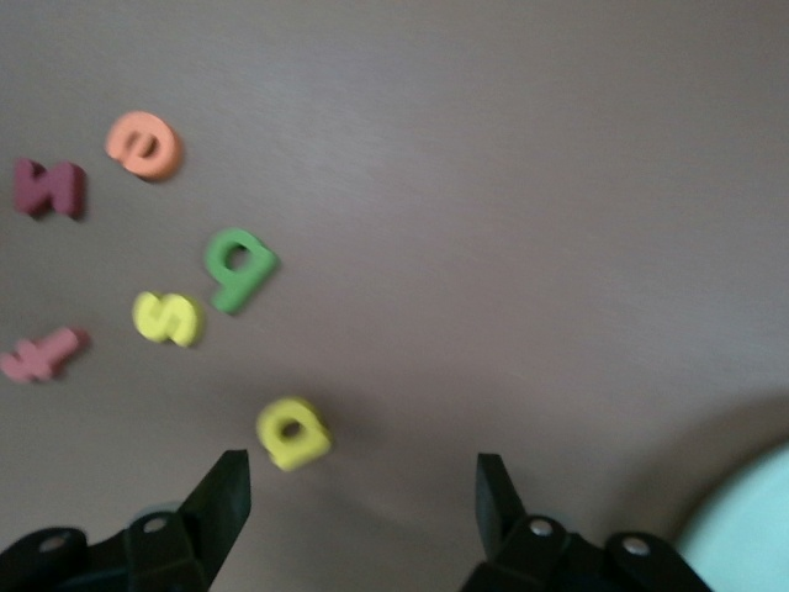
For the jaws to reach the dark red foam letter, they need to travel 133 mm to the left, 101 mm up and 45 mm forward.
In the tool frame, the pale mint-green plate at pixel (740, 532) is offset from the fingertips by 153 mm to the right, 41 mm down and 26 mm forward.
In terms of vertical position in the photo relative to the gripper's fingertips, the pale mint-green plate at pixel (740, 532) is further down.
